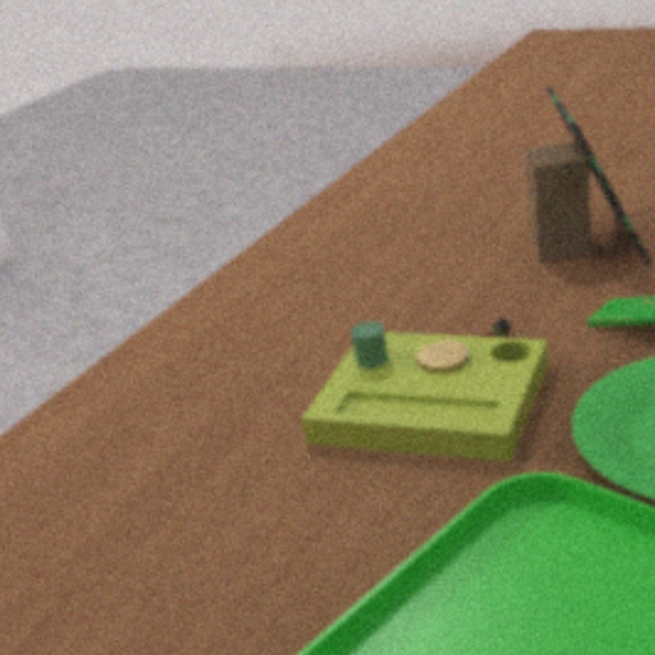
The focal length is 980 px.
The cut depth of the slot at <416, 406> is 6 mm.
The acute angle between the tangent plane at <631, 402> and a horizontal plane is 20°.
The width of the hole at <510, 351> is 35 mm.
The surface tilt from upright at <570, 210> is 0°.
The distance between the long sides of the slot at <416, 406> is 31 mm.
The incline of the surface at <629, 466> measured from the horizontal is 19°.
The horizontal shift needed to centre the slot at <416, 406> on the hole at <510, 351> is 108 mm.
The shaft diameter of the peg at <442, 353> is 44 mm.
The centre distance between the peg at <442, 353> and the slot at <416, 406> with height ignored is 73 mm.
